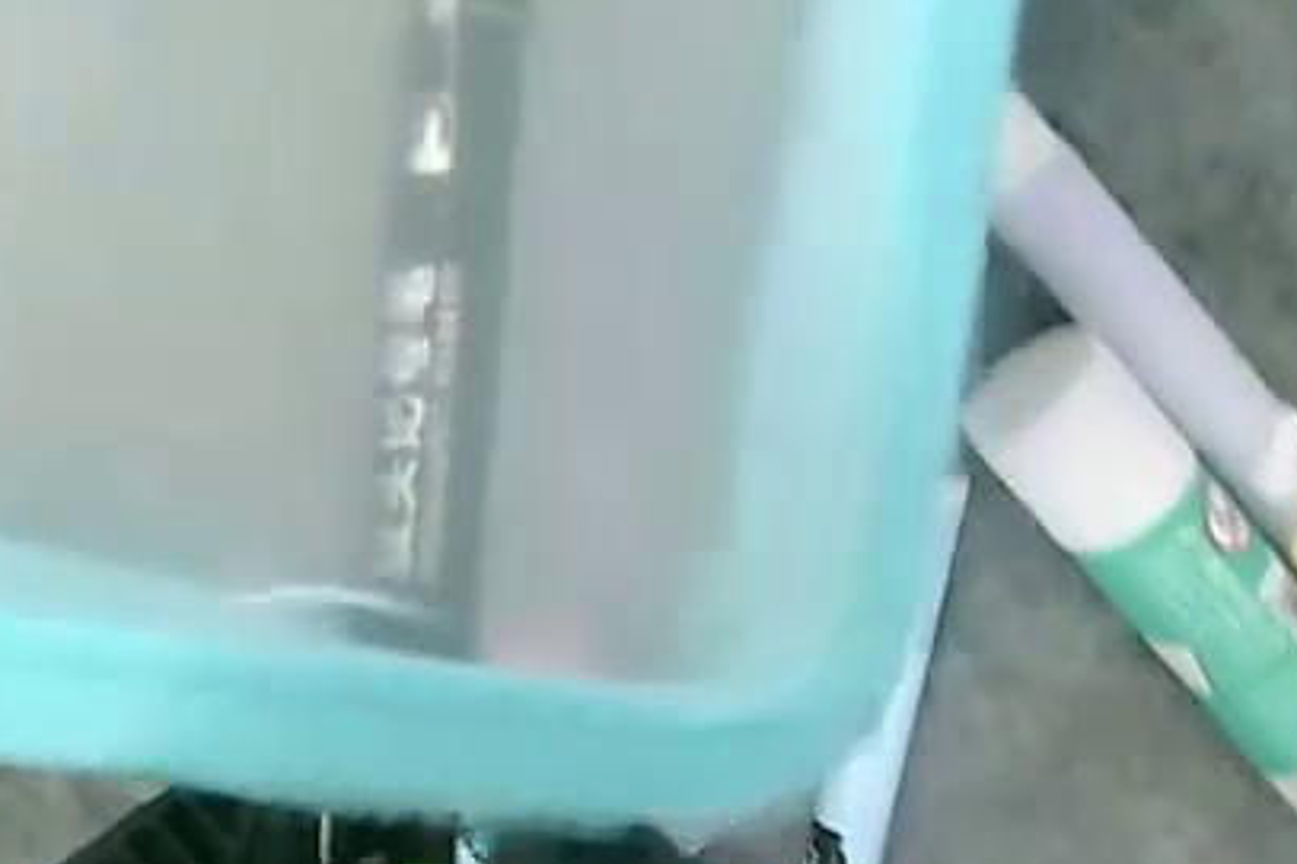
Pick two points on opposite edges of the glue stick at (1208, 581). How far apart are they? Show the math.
Real size ≈ 2.0 cm
Endpoints: (1143, 637), (1260, 538)
Apparent size = √((1260 − 1143)² + (637 − 538)²) = 153 px
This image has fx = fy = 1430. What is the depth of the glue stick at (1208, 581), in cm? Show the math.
Distance = focal length × real size / apparent size = 1430 × 2.0 / 153 = 18.7 cm
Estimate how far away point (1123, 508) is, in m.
0.193
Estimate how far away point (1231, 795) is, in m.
0.218
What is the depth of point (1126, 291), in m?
0.185
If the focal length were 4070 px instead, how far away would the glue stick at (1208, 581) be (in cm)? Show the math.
Distance = focal length × real size / apparent size = 4070 × 2.0 / 153 = 53.2 cm
